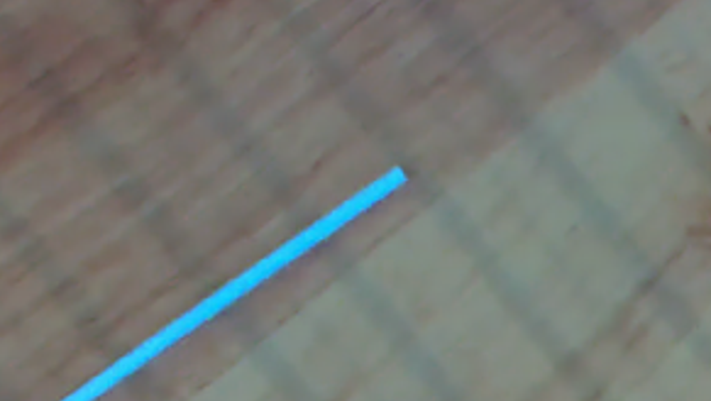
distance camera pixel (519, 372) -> approximately 36.4 centimeters
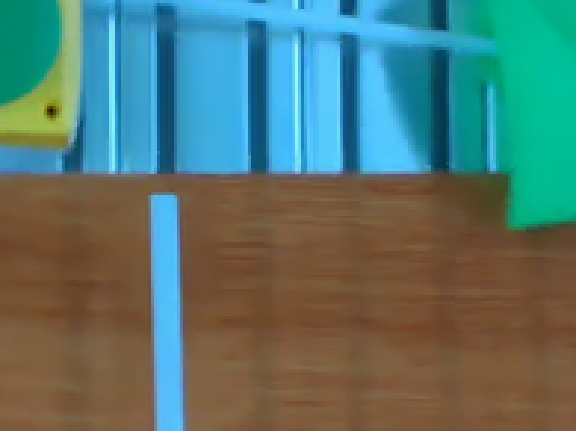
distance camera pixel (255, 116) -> approximately 57.7 centimeters
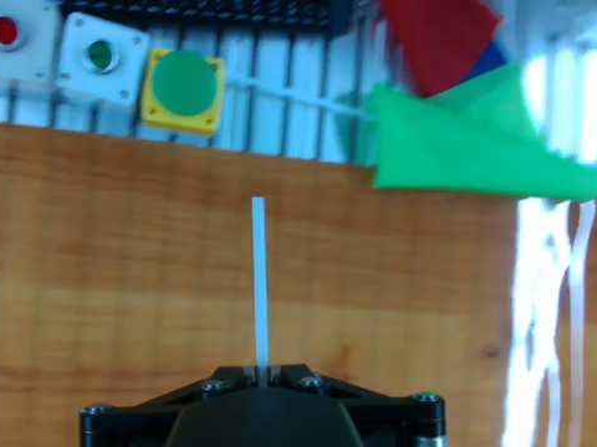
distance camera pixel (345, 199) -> approximately 63.6 centimeters
